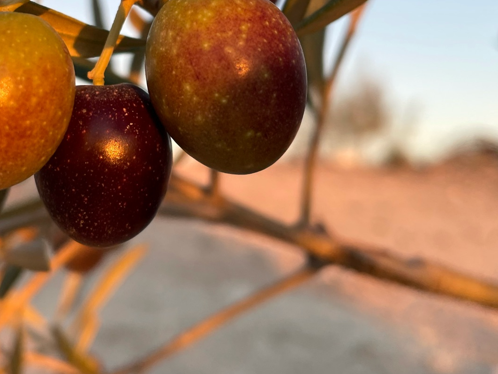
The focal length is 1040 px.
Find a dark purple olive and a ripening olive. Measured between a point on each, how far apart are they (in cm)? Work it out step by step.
Dark purple olive: pixel (107, 166), depth ~ 13.9 cm
Ripening olive: pixel (226, 77), depth ~ 13.1 cm
Offset across the image ~ 1.9 cm
Depth offset = 13.9 - 13.1 = 0.8 cm
Straight-line distance = sqrt(offset across the image**2 + depth offset**2) = sqrt(1.9**2 + 0.8**2) = 2.1 cm
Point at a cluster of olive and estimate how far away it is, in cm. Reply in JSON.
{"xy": [117, 125], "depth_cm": 14.0}
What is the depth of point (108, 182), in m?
0.140
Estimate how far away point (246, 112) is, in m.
0.131
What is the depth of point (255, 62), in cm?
13.1
